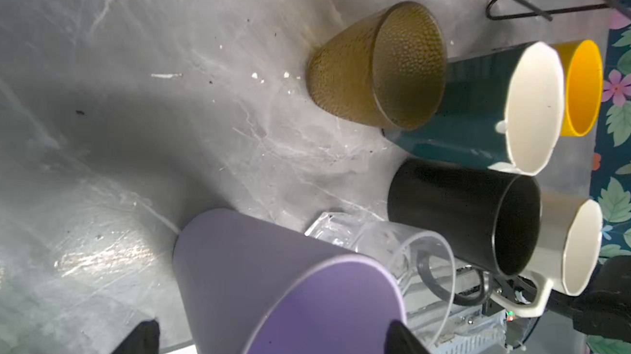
Query: In image pixel coordinates, with x growing rightward, does the glossy yellow ceramic mug at column 583, row 52 have a larger x value than the black mug at column 480, row 207? Format: JSON
Result: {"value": "yes"}
Query: Poking the black mug at column 480, row 207 so it drifts toward the glossy yellow ceramic mug at column 583, row 52: left or right side, as the camera sees it? Format: JSON
Result: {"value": "left"}
